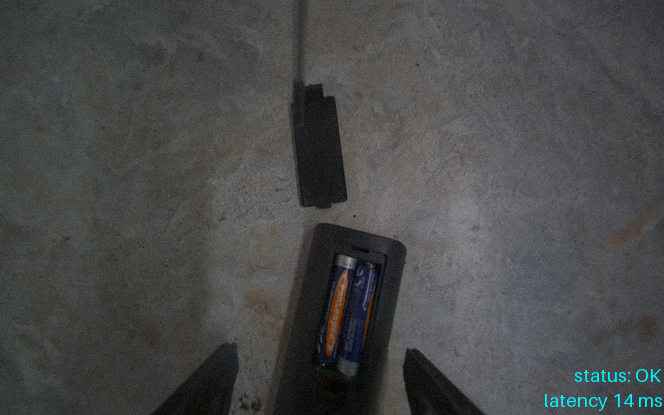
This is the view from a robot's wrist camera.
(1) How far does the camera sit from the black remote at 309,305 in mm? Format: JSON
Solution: {"result_mm": 105}
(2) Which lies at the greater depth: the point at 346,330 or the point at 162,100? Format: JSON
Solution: {"result": "point at 162,100"}
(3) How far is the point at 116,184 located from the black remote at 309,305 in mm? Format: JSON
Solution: {"result_mm": 125}
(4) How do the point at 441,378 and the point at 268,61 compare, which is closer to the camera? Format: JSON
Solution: {"result": "point at 441,378"}
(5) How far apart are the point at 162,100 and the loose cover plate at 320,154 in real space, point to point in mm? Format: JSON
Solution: {"result_mm": 98}
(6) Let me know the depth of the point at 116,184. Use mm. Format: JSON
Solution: {"result_mm": 131}
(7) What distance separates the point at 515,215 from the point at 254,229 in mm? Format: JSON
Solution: {"result_mm": 134}
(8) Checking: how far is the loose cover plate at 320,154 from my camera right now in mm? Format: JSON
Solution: {"result_mm": 122}
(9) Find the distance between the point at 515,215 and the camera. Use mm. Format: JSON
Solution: {"result_mm": 117}
